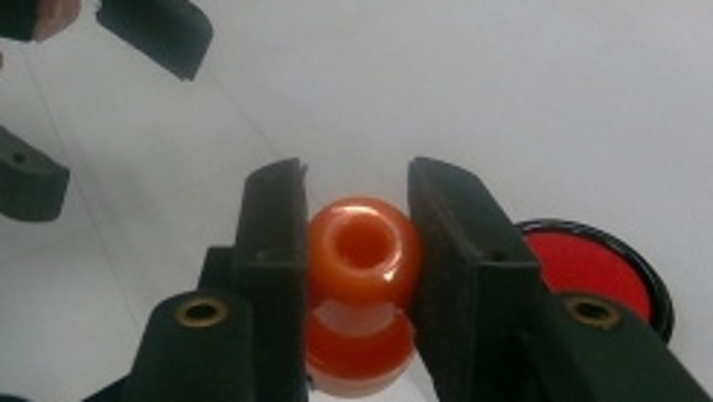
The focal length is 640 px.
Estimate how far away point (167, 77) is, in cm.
37.7
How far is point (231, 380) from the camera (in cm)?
5.9
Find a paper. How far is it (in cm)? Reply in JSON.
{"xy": [656, 112], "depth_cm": 30.4}
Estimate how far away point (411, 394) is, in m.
0.209
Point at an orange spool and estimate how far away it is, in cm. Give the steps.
Position in the image: (365, 249)
Opposite edges: (360, 395), (366, 200)
Apparent size = √((366 - 360)² + (395 - 200)²) = 195 px
Actual size ≈ 3.0 cm
Depth = focal length · actual size / apparent size = 640 · 3.0 / 195 = 9.8 cm
